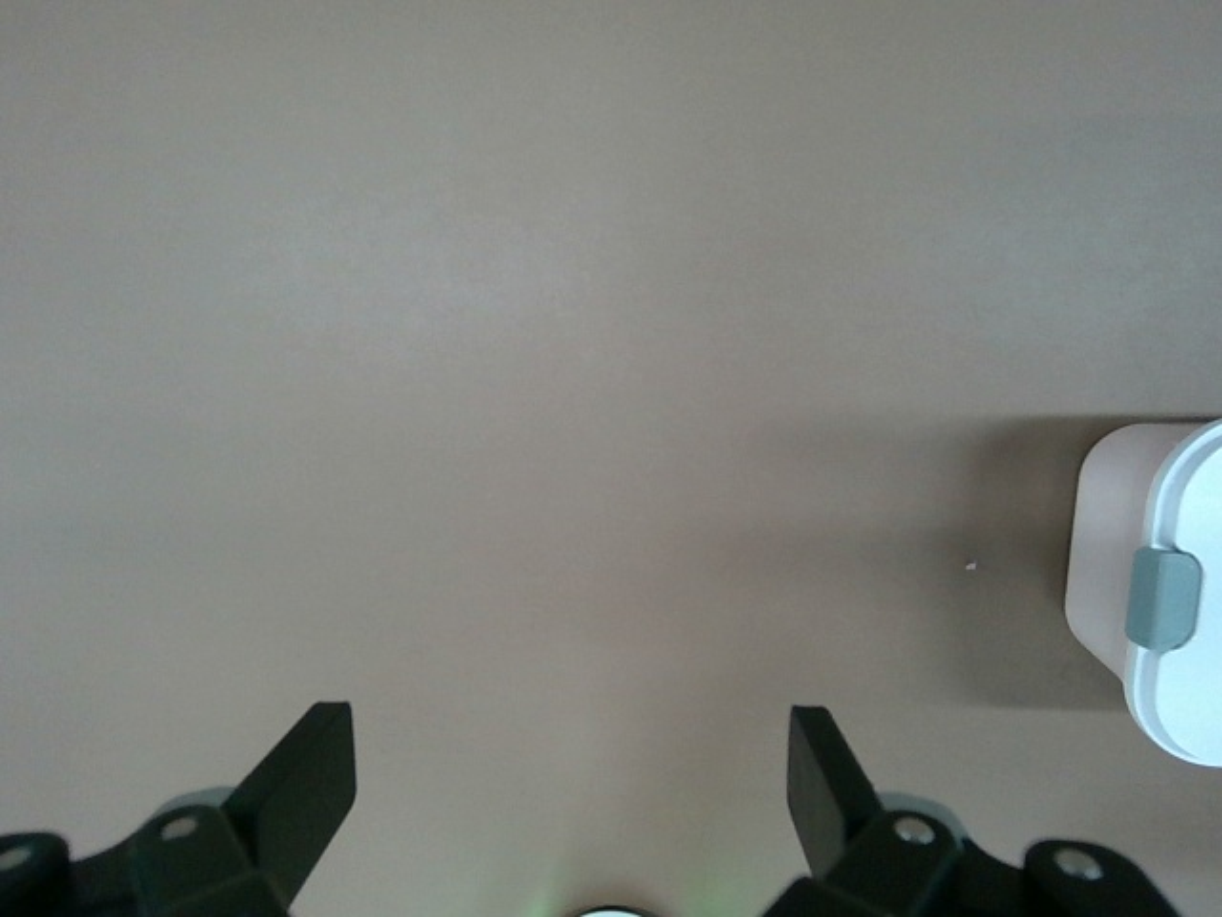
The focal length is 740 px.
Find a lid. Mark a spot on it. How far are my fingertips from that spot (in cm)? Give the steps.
Where the fingertips would meet: pixel (570, 746), depth ≈ 16.4 cm
Lid: pixel (1173, 679), depth ≈ 47.8 cm
Forward = object depth − fingertip depth = 47.8 − 16.4 = 31.4 cm
Right of the fingertips ≈ 37.3 cm
Down from the fingertips ≈ 7.6 cm
Straight-line distance = √(forward² + right² + down²) = √(31.4² + 37.3² + 7.6²) = 49.3 cm
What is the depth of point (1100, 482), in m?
0.561
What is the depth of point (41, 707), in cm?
71.0
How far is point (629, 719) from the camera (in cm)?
67.5
